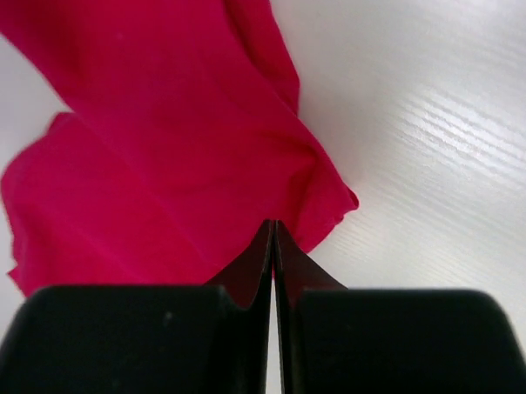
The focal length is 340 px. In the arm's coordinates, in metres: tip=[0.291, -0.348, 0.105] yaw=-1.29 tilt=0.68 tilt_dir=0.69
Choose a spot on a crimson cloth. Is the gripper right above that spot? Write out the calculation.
Crimson cloth: pixel (183, 146)
Going straight down, the gripper lands at: (306, 188)
Gap right in the image ≈ -0.079 m
Gap up in the image ≈ 0.024 m
Image right, in the arm's axes = (cos(yaw), sin(yaw)) = (cos(-1.29), sin(-1.29)) = (0.277, -0.961)
Image up, in the arm's axes = (-sin(yaw), cos(yaw)) = (0.961, 0.277)
Move = gap right × image right + gap up × image up = -0.079 × (0.277, -0.961) + 0.024 × (0.961, 0.277) = (0.001, 0.083) m
Goal = tip + move = (0.291, -0.348) + (0.001, 0.083) = (0.292, -0.265) m
Distance to move = √(0.001² + 0.083²) = 0.083 m
Lined up (within 0.02 m)? 0.083 ≥ 0.02, so no
